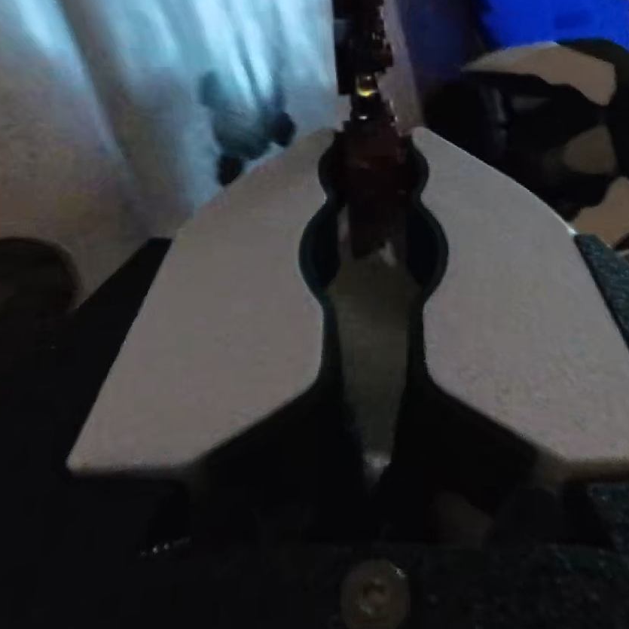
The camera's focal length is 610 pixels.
<question>At what distance from the camera does the spot at pixel (x=468, y=173) appear?</question>
<answer>About 10.4 centimeters</answer>
<question>At what distance from the camera does the spot at pixel (x=199, y=8) appear?</question>
<answer>About 15.3 centimeters</answer>
<question>At what distance from the camera does the spot at pixel (x=153, y=56) appear?</question>
<answer>About 14.1 centimeters</answer>
<question>At what distance from the camera does the spot at pixel (x=209, y=322) appear?</question>
<answer>About 8.4 centimeters</answer>
